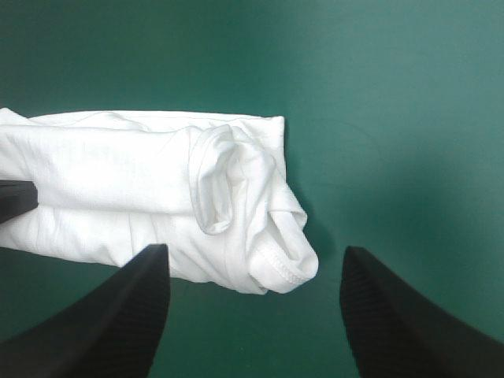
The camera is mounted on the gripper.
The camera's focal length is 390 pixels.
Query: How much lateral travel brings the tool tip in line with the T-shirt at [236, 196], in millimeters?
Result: Left: 11 mm
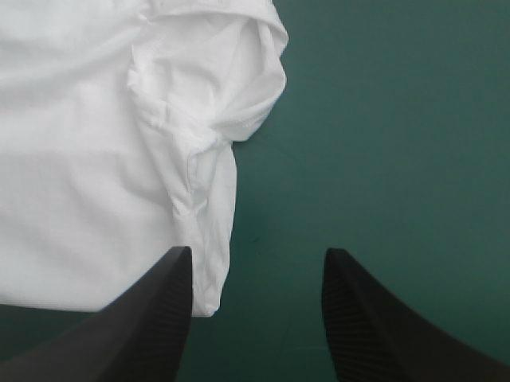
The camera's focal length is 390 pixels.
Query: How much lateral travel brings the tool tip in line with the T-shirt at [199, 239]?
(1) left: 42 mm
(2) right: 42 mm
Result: 1
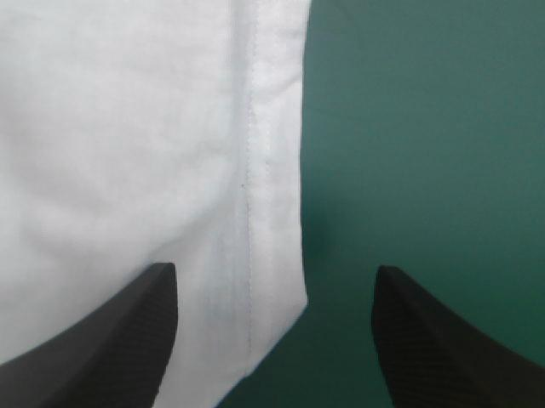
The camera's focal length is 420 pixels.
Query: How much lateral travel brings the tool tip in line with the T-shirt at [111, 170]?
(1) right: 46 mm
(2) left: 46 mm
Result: 2
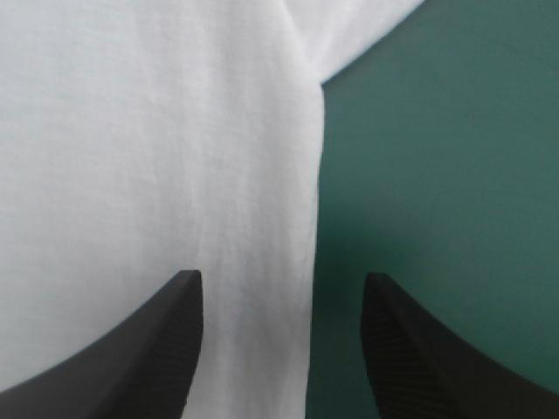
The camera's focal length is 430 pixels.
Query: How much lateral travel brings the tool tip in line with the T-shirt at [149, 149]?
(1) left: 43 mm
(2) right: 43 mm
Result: 1
